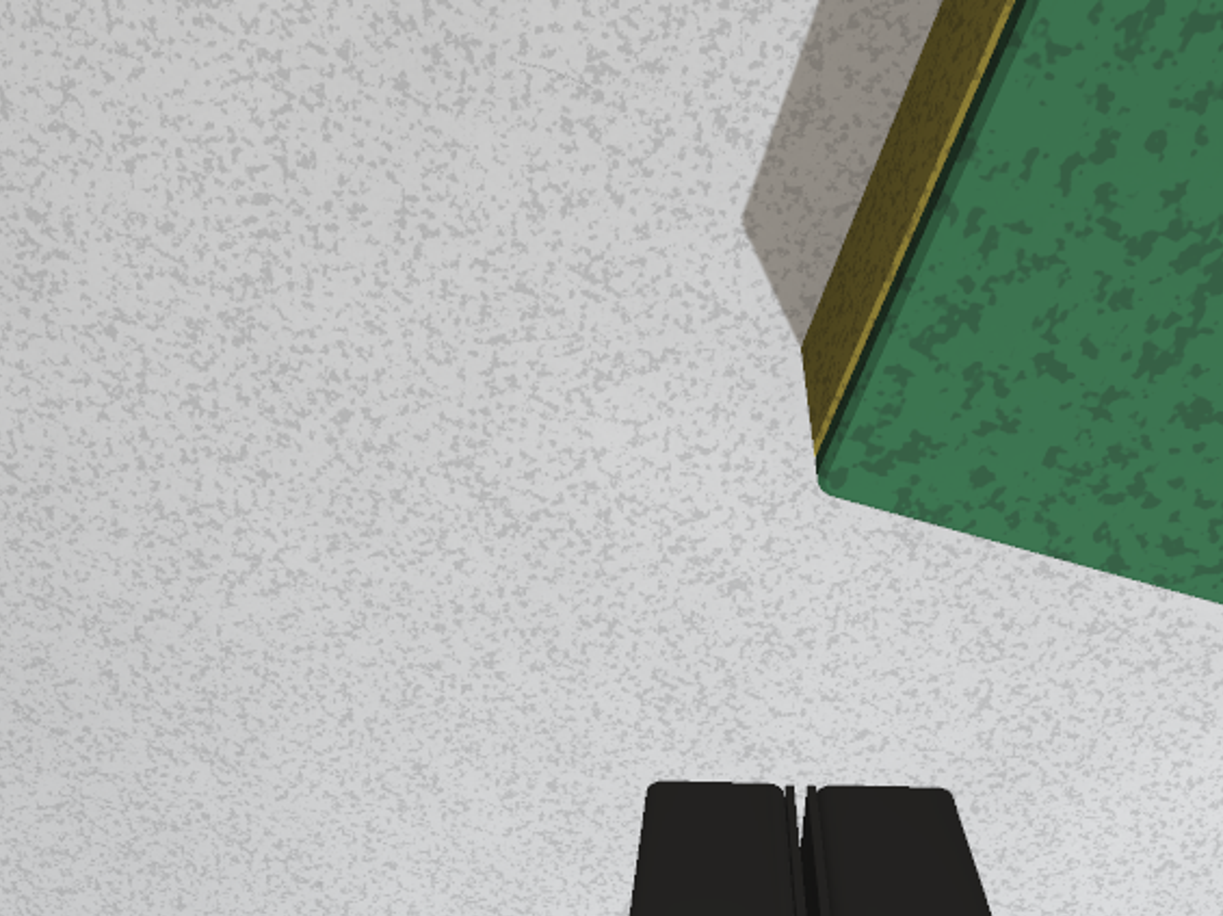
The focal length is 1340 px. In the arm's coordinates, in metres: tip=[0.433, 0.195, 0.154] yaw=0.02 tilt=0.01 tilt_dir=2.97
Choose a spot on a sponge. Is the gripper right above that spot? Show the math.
Sponge: pixel (1167, 265)
Going straight down, the gripper lands at: (750, 279)
Error right in the image ~ 0.044 m
Error up in the image ~ 0.020 m
Image right, in the arm's axes = (cos(yaw), sin(yaw)) = (cos(0.02), sin(0.02)) = (1.000, 0.020)
Image up, in the arm's axes = (-sin(yaw), cos(yaw)) = (-0.020, 1.000)
Move = error right * image right + error up * image up = 0.044 * (1.000, 0.020) + 0.020 * (-0.020, 1.000) = (0.044, 0.021) m
New position = tip + move = (0.433, 0.195) + (0.044, 0.021) = (0.477, 0.216) m
Distance to move = sqrt(0.044**2 + 0.021**2) = 0.049 m
Lined up (within 0.02 m)? 0.049 >= 0.02, so no
